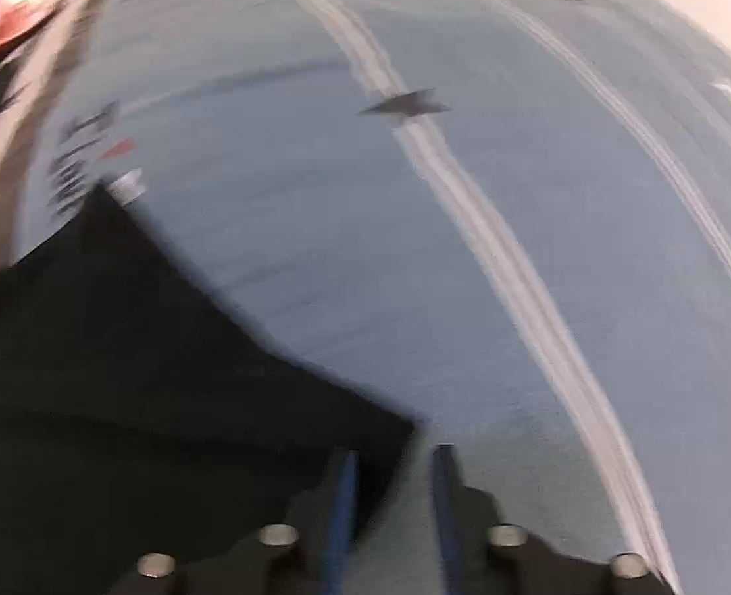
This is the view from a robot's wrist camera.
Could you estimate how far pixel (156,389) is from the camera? roughly 13.5 centimeters
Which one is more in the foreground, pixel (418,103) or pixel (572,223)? pixel (572,223)
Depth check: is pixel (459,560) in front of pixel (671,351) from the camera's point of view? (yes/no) yes
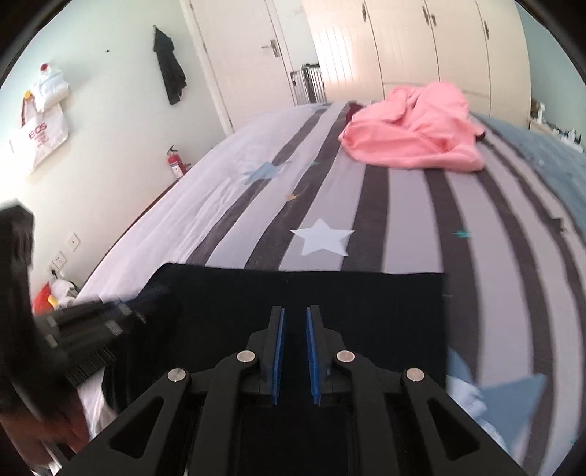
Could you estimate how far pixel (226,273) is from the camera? roughly 23.0 centimeters
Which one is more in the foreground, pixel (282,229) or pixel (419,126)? pixel (282,229)
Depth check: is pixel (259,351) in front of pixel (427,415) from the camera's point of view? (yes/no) no
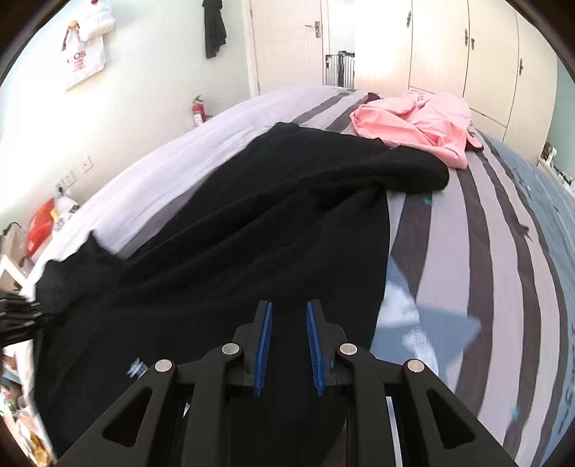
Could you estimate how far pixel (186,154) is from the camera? roughly 35.0 centimeters
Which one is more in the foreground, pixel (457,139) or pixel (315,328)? pixel (315,328)
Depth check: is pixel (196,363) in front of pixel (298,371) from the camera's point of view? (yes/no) yes
